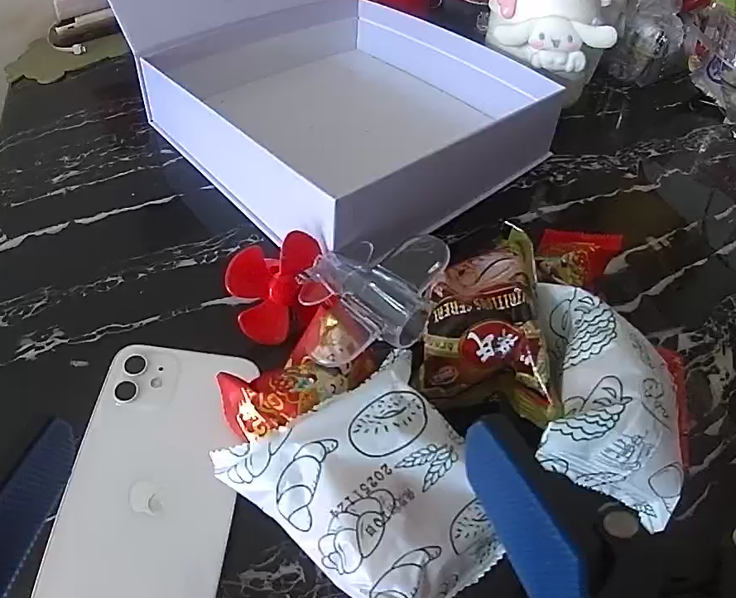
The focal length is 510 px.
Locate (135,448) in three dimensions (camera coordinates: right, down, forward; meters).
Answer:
(-0.094, 0.064, 0.188)

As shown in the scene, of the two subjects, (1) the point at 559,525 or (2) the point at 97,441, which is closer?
(1) the point at 559,525

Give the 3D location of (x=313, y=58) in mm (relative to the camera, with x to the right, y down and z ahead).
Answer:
(-44, -219, 427)

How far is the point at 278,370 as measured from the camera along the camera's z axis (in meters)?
0.21

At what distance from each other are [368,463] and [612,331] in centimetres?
10.9

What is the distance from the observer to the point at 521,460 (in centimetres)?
9.7

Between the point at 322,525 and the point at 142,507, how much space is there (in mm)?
76

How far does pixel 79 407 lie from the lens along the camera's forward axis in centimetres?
20.4

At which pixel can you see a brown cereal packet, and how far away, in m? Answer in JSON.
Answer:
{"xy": [485, 335], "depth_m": 0.197}

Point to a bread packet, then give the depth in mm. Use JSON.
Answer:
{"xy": [361, 500], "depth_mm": 153}

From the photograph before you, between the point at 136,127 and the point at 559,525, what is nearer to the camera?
the point at 559,525

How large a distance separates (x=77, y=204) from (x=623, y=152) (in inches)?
16.97

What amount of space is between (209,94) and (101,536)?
339 mm

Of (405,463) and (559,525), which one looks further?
(405,463)

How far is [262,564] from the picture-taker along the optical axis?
17.4 centimetres

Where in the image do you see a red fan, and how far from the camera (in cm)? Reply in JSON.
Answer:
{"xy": [278, 285], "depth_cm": 22.9}

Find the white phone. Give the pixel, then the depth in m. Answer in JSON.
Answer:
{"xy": [137, 517], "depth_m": 0.171}

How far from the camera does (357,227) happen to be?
242mm

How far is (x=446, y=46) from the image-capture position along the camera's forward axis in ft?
1.25

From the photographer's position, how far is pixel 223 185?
30.1 centimetres

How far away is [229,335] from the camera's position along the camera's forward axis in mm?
240
